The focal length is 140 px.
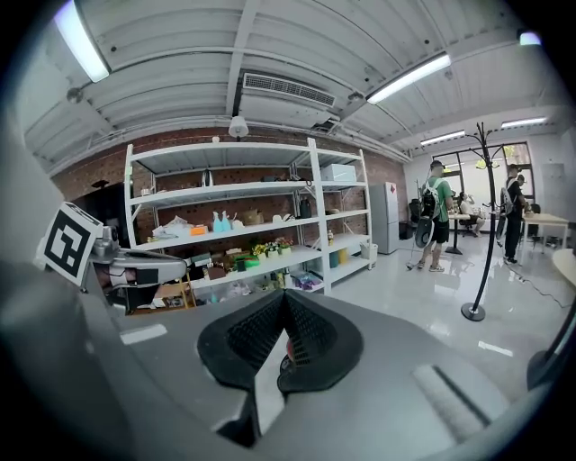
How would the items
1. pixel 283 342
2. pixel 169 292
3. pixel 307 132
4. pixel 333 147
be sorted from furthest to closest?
1. pixel 333 147
2. pixel 307 132
3. pixel 283 342
4. pixel 169 292

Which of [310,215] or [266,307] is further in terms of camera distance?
[310,215]

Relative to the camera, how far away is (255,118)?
62.23 inches

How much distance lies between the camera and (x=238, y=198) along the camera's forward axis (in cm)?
173.9

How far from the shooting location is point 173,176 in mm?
1359

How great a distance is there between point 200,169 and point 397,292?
2.890m

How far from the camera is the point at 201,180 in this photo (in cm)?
151.8

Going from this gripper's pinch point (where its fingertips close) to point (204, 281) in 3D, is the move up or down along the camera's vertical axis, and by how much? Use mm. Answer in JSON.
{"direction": "down", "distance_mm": 422}

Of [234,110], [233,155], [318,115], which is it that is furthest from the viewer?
[318,115]

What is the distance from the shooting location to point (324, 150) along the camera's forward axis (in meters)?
1.508

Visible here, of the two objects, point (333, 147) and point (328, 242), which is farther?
point (333, 147)

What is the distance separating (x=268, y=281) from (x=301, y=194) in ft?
4.490

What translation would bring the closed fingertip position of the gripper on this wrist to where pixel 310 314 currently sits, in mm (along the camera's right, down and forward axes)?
(20, 2, -29)

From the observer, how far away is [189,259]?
1285 millimetres

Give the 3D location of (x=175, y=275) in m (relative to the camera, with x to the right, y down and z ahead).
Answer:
(-0.156, 0.066, 0.150)

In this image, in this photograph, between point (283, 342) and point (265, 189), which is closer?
point (283, 342)

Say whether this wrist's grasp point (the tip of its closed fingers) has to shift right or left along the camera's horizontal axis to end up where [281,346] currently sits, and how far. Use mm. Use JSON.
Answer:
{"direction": "left", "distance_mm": 57}

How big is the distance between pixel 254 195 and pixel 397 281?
2321 mm

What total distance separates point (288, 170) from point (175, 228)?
1680 millimetres

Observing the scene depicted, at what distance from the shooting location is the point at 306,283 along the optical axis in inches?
60.94

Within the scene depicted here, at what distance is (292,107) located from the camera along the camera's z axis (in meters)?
1.449

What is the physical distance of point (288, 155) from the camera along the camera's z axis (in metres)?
1.577

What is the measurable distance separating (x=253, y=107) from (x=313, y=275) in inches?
89.99

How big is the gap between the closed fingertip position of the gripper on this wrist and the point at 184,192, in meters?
1.242

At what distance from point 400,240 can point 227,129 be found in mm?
4645

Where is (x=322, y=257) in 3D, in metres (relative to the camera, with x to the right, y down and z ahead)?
(0.399, 0.347, 1.554)

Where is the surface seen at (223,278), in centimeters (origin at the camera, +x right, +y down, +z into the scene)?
(-58.2, 44.8, 110.7)
